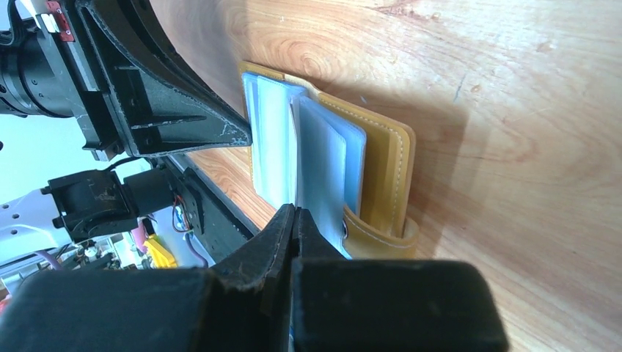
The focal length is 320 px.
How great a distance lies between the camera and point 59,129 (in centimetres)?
61.2

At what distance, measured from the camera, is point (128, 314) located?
31 millimetres

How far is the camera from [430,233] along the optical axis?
0.476 feet

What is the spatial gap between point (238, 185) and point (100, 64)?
15.2 centimetres

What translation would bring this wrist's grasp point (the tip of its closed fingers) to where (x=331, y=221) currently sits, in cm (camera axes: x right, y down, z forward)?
(1.7, 0.4, -0.4)

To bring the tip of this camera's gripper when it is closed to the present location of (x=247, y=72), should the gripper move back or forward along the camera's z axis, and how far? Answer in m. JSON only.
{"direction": "forward", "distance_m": 0.064}

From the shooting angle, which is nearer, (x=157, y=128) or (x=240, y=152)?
(x=157, y=128)

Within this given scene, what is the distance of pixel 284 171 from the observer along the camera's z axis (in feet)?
0.667

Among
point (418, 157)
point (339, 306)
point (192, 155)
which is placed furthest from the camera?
point (192, 155)

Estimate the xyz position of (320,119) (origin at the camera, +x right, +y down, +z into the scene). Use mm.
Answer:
(6, -24, 139)

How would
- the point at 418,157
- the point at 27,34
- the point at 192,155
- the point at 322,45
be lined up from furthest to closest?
the point at 192,155, the point at 27,34, the point at 322,45, the point at 418,157

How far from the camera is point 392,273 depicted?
0.109ft

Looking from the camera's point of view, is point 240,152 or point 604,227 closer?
point 604,227

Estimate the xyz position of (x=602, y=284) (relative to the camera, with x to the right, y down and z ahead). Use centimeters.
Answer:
(9.4, 3.5, 9.9)

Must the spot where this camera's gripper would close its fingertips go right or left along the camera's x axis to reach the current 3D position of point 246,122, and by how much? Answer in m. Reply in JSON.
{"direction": "left", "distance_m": 0.039}

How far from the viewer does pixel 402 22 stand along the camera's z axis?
122 millimetres

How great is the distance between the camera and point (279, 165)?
0.680 ft

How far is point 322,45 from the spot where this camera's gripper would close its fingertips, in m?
0.085

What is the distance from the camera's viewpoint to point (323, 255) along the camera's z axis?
0.286 feet

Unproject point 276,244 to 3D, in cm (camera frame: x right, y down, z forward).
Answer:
(-1.0, 2.2, 9.7)

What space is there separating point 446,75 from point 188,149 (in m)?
0.175

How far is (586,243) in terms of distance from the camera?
99 mm

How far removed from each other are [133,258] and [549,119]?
1431 mm

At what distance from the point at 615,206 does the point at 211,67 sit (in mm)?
265

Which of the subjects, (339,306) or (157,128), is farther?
(157,128)

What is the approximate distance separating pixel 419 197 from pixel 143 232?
934mm
